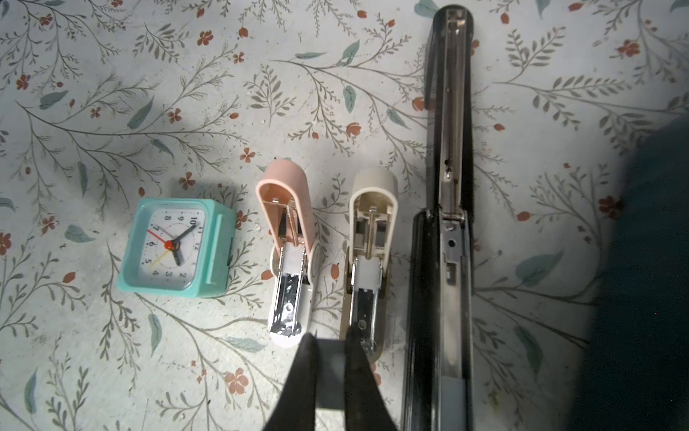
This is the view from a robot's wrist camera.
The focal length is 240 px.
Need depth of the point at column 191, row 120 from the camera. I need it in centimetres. 21.4 centimeters
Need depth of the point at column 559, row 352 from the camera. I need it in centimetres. 13.9 centimeters
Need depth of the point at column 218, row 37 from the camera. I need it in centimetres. 23.0 centimeters
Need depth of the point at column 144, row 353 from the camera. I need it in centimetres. 17.4 centimeters
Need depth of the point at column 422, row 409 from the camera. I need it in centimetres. 13.2 centimeters
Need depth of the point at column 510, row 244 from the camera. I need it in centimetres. 15.6 centimeters
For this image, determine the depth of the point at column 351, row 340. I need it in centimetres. 8.7 centimeters
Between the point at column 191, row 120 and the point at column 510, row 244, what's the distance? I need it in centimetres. 26.4 centimeters
